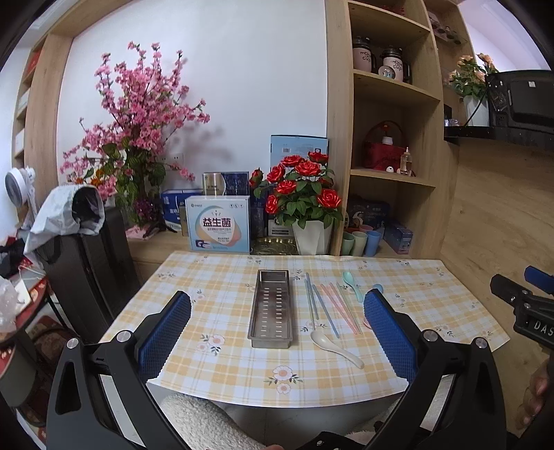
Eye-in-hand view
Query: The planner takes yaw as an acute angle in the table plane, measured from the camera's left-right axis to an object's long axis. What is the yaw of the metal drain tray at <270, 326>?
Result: 89 deg
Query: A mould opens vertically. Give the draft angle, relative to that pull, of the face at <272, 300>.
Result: 90 deg
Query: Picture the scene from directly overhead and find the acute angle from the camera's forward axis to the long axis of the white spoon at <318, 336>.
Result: 38 deg
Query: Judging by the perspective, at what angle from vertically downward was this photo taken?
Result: 70 deg
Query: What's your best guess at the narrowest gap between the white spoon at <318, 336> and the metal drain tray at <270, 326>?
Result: 5.0 cm
